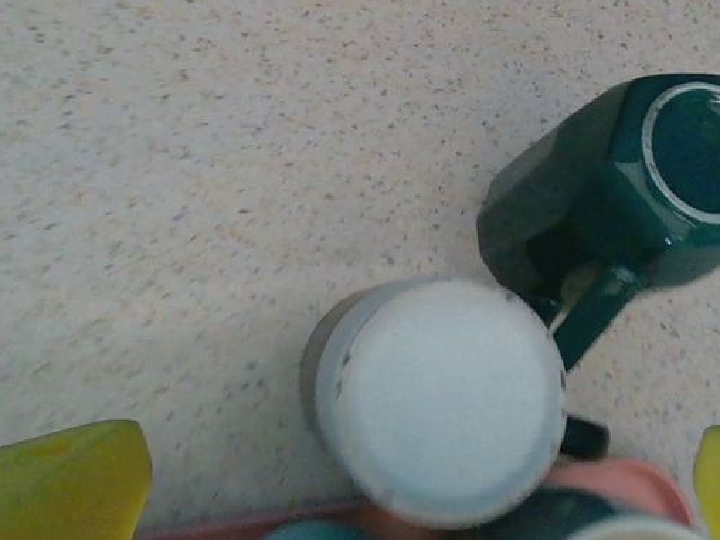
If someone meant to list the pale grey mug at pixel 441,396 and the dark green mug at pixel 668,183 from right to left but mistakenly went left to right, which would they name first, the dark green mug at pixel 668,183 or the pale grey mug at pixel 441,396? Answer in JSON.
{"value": "the pale grey mug"}
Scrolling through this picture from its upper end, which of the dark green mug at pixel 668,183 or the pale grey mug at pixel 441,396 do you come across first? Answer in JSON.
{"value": "the dark green mug"}
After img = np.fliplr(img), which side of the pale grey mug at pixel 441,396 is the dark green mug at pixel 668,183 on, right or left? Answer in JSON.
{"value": "left"}
